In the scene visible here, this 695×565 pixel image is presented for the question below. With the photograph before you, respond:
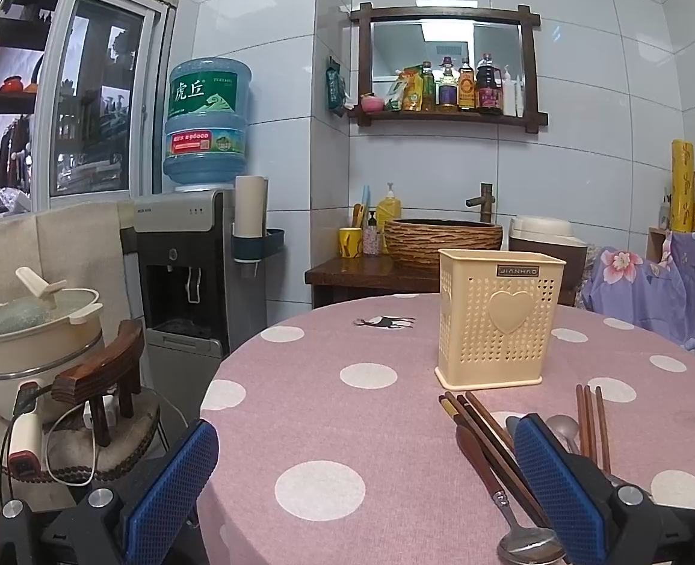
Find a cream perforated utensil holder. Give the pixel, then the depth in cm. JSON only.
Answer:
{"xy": [499, 322], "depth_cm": 38.2}

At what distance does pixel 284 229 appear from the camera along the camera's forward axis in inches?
45.98

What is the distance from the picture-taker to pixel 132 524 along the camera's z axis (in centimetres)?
5.7

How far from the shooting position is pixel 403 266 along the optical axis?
3.761 ft

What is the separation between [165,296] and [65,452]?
2.309 feet

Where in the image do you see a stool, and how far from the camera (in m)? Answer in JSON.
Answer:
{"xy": [129, 430], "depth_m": 0.478}

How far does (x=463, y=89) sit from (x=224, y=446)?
1.364 metres

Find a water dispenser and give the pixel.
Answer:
[197, 265]

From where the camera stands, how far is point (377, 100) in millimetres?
1291

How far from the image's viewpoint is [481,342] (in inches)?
15.34

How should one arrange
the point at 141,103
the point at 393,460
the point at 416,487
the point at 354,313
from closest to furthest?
the point at 416,487 < the point at 393,460 < the point at 354,313 < the point at 141,103

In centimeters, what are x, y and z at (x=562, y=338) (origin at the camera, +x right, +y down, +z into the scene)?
(36.6, 9.0, 54.7)

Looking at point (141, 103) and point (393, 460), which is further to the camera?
point (141, 103)

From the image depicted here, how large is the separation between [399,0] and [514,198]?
998 millimetres

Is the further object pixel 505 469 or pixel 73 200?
pixel 73 200

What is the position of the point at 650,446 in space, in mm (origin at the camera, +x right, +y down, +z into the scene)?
(305, 159, 249)

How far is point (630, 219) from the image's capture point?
1175mm

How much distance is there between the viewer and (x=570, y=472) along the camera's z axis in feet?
0.228

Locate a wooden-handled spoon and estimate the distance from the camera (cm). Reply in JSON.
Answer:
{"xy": [533, 547], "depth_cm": 16.7}

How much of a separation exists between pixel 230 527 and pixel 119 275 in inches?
38.69

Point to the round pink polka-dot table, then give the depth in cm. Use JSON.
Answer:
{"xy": [353, 434], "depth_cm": 32.7}

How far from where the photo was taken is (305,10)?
0.984 meters
